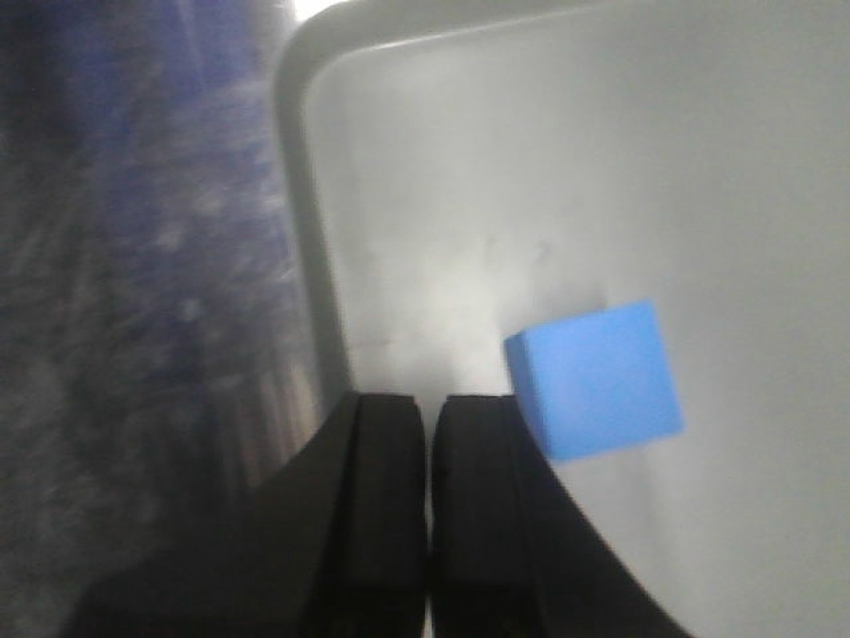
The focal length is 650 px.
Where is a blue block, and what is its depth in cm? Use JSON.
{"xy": [594, 379], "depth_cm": 16.6}
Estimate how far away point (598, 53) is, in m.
0.223
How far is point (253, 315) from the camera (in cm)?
20.7
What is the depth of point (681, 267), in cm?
21.4
